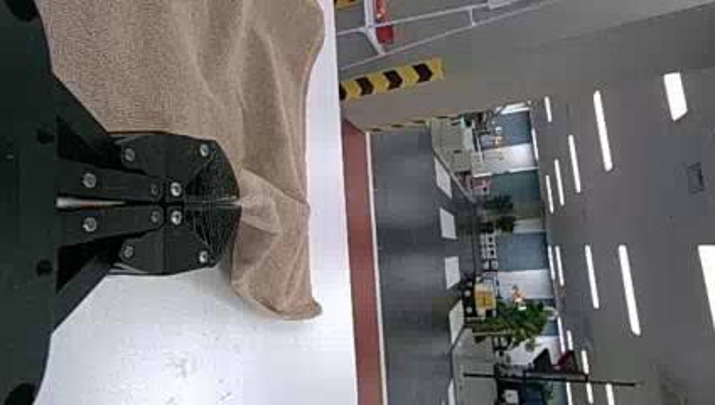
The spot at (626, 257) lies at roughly 520.6 cm from the camera.
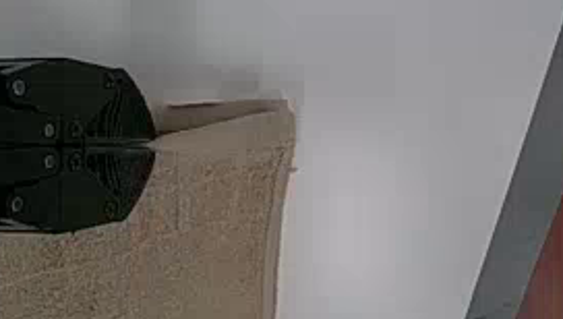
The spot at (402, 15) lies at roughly 28.0 cm from the camera.
